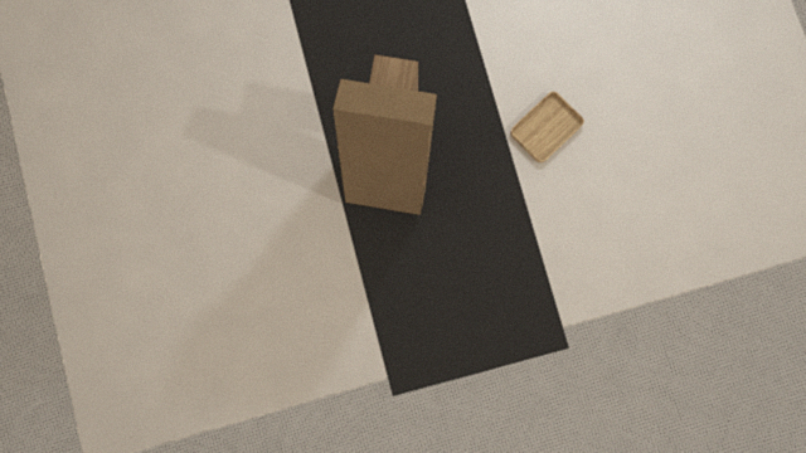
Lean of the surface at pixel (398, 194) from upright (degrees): 16
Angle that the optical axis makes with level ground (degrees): 83
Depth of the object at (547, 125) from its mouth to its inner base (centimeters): 1.0
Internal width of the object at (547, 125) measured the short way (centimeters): 6.2
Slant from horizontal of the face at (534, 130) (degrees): 0
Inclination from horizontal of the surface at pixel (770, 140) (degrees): 0
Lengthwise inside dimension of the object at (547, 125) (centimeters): 8.4
